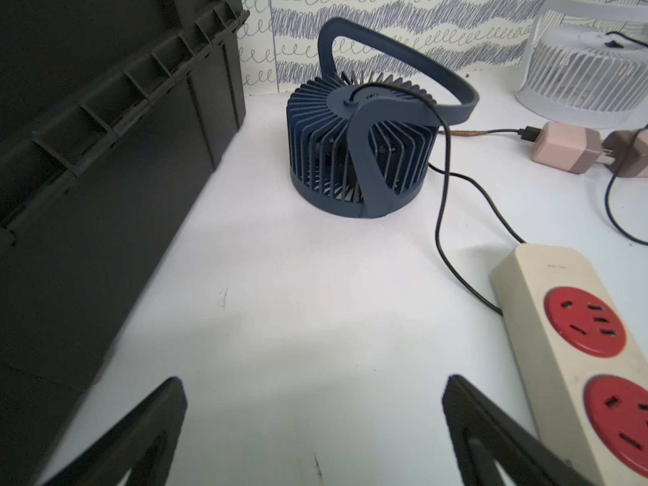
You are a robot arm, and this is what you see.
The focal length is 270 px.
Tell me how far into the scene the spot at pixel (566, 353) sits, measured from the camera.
Roughly 139 millimetres.
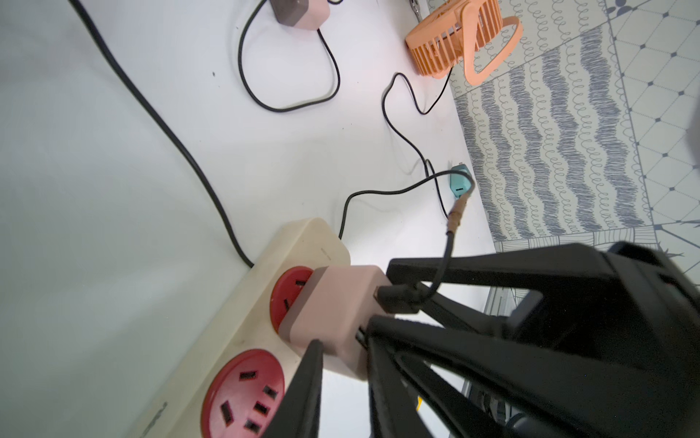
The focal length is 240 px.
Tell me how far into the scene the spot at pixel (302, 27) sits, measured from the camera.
Roughly 206 millimetres.
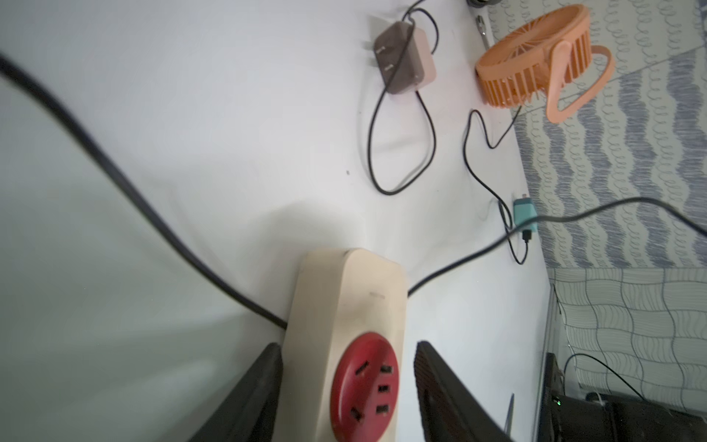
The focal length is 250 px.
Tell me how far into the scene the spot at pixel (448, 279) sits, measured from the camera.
Roughly 213 millimetres.
